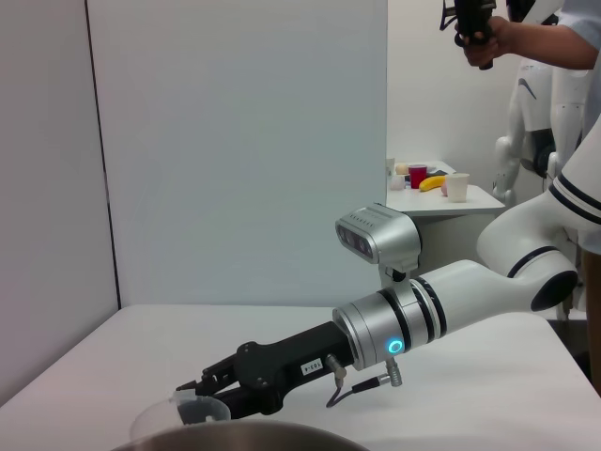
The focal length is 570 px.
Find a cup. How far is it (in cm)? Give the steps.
Position in the image: (455, 180)
Edge pixels: (456, 174), (456, 202)
Apparent size = 202 - 174 = 28 px
True size ≈ 8.7 cm
Distance = focal length · true size / apparent size = 570 · 8.7 / 28 = 177.1 cm
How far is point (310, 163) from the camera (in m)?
0.780
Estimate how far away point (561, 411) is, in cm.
53.5
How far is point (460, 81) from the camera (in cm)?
228.4
